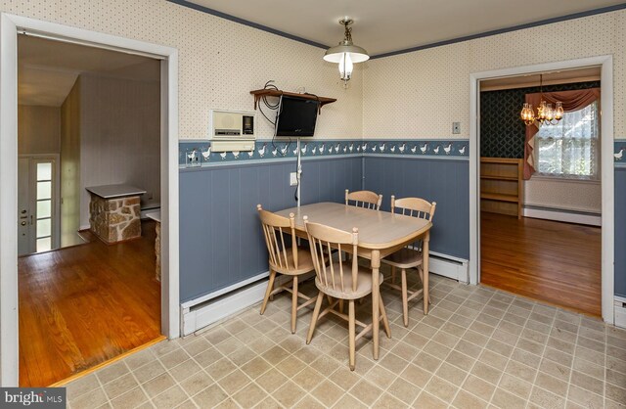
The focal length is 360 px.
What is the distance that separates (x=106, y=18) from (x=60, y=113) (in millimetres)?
5506

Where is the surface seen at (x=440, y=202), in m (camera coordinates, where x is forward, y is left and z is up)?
(3.75, -1.33, 0.03)

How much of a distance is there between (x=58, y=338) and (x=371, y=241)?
230 cm

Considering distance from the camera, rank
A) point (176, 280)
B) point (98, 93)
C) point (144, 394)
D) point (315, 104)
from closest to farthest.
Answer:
point (144, 394) → point (176, 280) → point (315, 104) → point (98, 93)

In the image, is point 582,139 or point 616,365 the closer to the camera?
point 616,365

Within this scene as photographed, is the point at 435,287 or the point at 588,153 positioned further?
the point at 588,153

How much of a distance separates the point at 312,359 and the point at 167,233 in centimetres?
132

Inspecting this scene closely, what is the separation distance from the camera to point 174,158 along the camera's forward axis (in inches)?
98.1

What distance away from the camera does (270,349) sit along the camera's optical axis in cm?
243

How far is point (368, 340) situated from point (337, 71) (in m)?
2.74

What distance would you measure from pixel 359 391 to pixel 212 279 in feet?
4.61

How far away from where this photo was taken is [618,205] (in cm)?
271

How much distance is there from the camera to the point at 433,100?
3.69m

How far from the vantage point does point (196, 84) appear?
2.60 metres

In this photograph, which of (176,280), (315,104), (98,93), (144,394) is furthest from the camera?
(98,93)

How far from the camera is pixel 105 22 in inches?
83.3

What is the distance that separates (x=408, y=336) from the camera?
8.50 feet

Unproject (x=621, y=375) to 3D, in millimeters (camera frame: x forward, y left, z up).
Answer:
(2143, -1842, -1019)

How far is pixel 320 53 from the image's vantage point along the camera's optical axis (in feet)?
11.9

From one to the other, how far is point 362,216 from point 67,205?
535 centimetres

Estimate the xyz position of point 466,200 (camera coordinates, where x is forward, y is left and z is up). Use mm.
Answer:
(3549, -1513, 44)

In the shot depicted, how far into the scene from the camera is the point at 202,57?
8.64 feet
